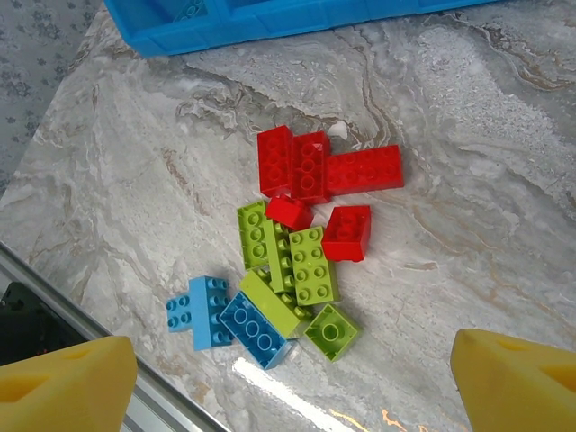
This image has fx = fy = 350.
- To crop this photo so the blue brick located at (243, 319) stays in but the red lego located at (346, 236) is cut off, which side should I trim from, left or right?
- Right
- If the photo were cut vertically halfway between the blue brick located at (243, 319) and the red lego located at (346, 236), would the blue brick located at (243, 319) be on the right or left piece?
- Left
